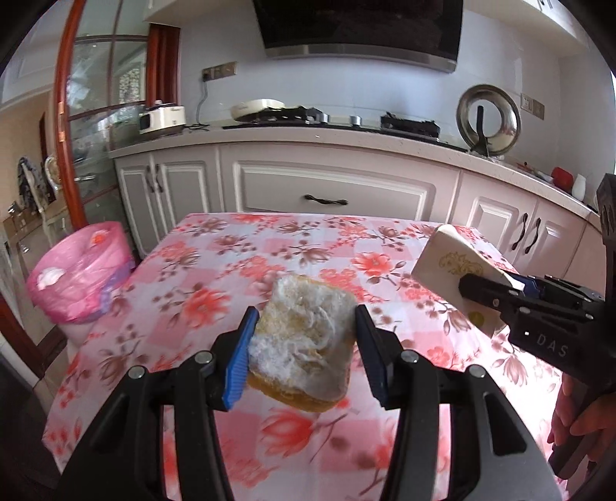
- In terms of depth, which comes first from the camera: the pot lid seen at (489, 120) or the floral tablecloth seen at (238, 254)?
= floral tablecloth
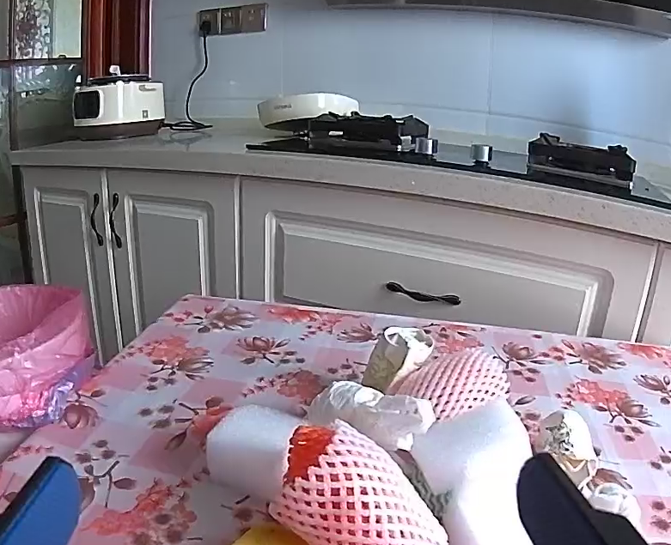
- In terms of depth, which comes first from the camera: the spot at (399, 360) or the spot at (243, 27)?
= spot at (399, 360)
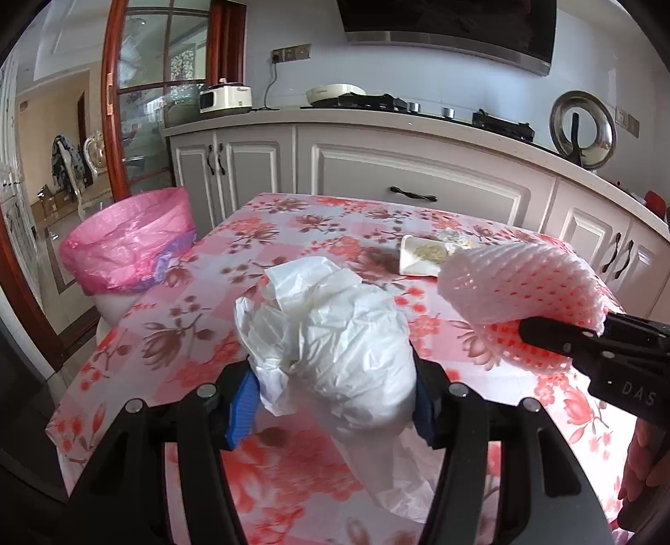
- In terms of depth, which comes first from the camera: the crumpled white plastic bag seen at (334, 335) or the pink floral tablecloth seen at (292, 233)?
= crumpled white plastic bag
